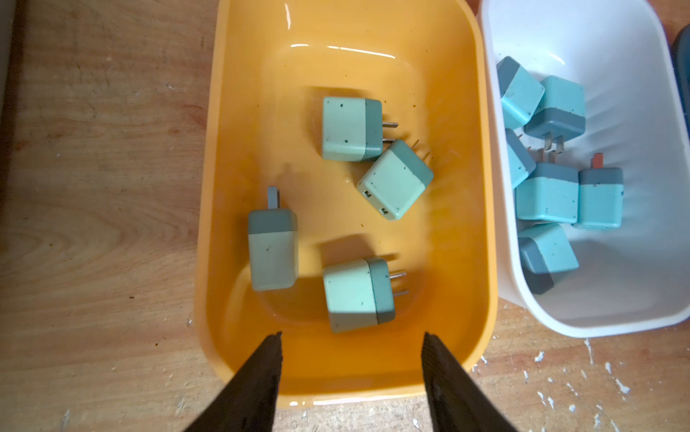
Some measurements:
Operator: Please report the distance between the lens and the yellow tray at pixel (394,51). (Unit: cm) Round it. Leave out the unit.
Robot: 21
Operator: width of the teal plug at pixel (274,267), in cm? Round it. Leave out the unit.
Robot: 3
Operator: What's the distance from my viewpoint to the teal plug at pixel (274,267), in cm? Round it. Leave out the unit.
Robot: 15
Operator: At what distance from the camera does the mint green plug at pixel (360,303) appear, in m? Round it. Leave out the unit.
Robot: 0.16
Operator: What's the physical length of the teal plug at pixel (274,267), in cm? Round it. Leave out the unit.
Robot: 7
